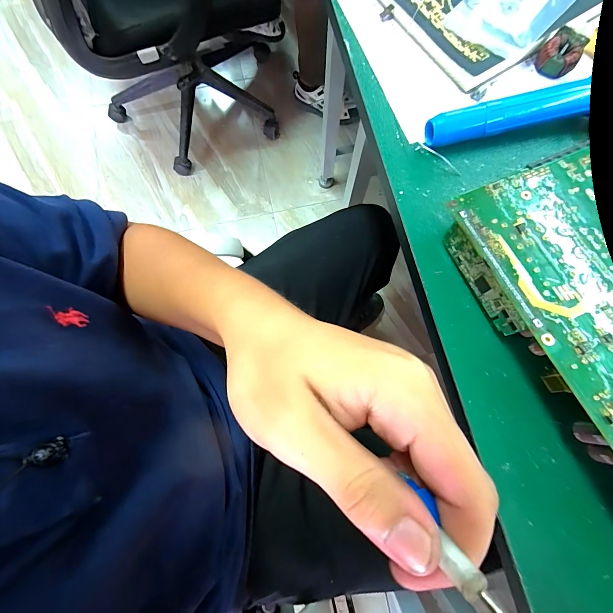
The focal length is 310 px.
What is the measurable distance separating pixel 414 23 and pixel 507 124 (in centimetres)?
14.0

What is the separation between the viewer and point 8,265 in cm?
18.1

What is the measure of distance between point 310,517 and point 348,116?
127.7 cm

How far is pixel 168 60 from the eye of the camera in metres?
0.769

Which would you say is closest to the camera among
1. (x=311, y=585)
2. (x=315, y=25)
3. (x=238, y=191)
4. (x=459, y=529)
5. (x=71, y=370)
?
(x=459, y=529)

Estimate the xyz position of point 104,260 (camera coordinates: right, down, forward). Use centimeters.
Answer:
(-16.0, -3.7, 24.2)

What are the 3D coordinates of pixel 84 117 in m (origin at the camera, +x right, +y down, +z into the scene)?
(-0.934, -0.797, 1.285)

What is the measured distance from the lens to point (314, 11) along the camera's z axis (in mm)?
863

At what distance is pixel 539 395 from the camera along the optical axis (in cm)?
22.4

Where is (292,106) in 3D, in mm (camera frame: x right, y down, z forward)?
(-56, -801, 1223)

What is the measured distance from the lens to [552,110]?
0.860 feet

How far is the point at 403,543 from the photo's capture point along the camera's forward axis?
92 mm

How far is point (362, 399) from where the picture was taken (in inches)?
4.08

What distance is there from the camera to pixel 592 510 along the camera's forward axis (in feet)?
0.668

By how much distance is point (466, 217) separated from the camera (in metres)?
0.218

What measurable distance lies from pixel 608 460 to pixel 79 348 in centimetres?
34.6

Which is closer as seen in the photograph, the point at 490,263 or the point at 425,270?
the point at 490,263

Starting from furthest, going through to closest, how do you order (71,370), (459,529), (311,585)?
(311,585), (71,370), (459,529)

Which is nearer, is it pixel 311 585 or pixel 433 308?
pixel 433 308

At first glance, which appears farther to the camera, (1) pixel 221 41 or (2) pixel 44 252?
(1) pixel 221 41

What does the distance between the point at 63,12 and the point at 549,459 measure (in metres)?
1.106

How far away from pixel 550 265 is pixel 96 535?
32.6 cm

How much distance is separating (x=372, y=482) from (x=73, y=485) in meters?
0.176
